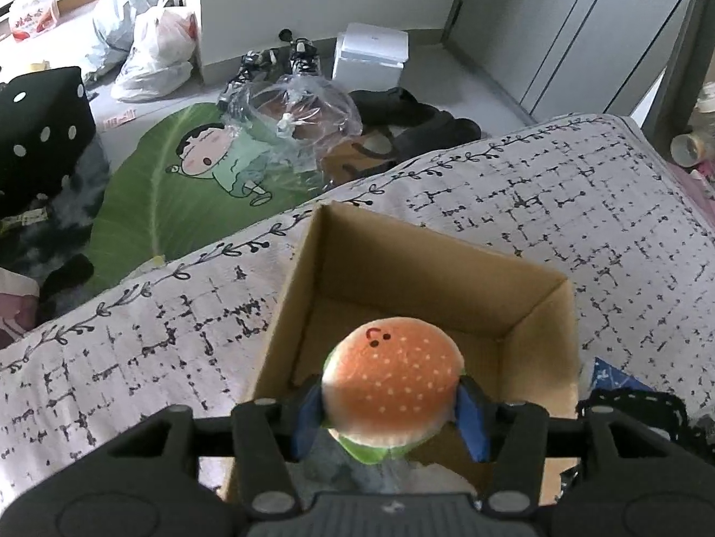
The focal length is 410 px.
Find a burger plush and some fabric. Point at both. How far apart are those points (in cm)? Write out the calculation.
Burger plush: at (389, 382), depth ≈ 12.2 cm
Fabric: at (578, 194), depth ≈ 38.5 cm
Difference in the image plane ≈ 23.6 cm
Depth difference = 38.5 - 12.2 = 26.3 cm
Distance = √(difference in the image plane² + depth difference²) = √(23.6² + 26.3²) = 35.3 cm
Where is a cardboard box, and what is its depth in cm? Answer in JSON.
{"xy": [362, 265], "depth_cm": 24.2}
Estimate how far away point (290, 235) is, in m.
0.295
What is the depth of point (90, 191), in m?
0.747
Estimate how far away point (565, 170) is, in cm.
39.5
